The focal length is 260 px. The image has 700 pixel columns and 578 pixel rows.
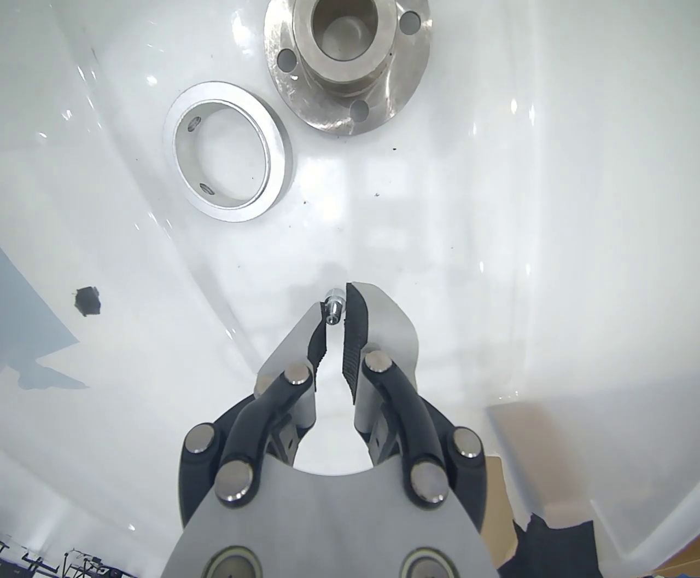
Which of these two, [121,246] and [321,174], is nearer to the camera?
[321,174]

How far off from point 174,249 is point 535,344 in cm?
22.5

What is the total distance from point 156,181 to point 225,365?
4.92 inches

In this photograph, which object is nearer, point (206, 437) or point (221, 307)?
point (206, 437)

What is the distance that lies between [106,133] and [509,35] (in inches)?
7.20

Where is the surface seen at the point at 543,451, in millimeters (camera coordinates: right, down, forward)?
(118, 91, 144)

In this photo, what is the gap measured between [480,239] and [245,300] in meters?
0.137

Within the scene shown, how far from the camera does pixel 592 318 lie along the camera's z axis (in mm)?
153

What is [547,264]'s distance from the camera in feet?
0.446

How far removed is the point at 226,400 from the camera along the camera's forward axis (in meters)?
0.207

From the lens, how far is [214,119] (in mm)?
112

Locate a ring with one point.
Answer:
(226, 158)

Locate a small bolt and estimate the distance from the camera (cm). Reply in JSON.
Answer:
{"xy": [332, 308], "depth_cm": 12.4}

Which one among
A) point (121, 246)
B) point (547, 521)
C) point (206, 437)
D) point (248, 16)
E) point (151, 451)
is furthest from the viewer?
point (151, 451)

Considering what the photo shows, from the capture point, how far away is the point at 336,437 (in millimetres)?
221

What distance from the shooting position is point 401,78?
3.77 inches

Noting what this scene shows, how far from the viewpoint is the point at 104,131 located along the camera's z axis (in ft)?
0.392

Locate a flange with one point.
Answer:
[344,60]

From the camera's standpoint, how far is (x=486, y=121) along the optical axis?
0.348 feet

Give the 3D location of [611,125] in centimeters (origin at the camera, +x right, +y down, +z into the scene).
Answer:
(12.3, -7.5, 10.4)
